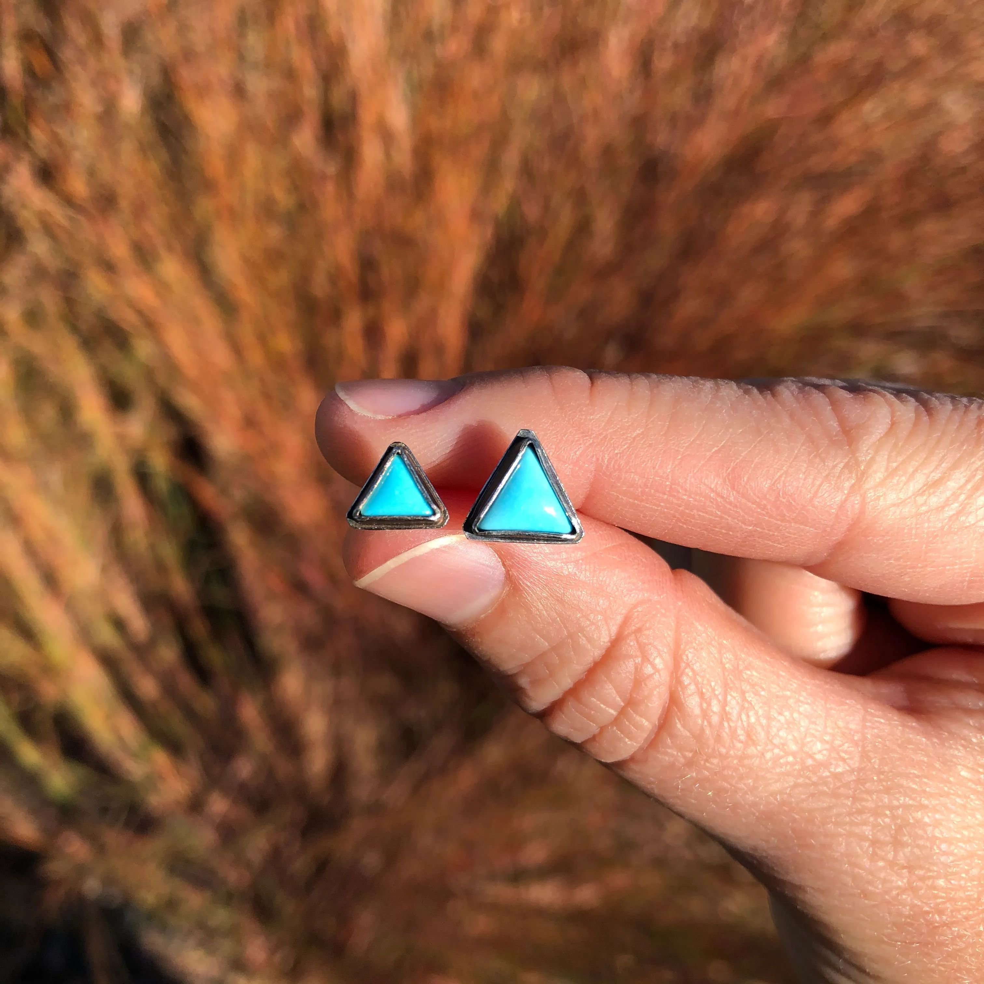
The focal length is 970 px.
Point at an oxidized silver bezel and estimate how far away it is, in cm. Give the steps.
Location: (502, 479)
Endpoints: (521, 430), (521, 542)
Span in the image = 542 - 430 = 112 px
Actual span ~ 1.0 cm
Distance = focal length * actual span / span in the image = 970 * 1.0 / 112 = 8.7 cm
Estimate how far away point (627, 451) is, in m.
0.10
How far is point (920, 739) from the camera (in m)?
0.09
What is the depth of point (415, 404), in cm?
9.5
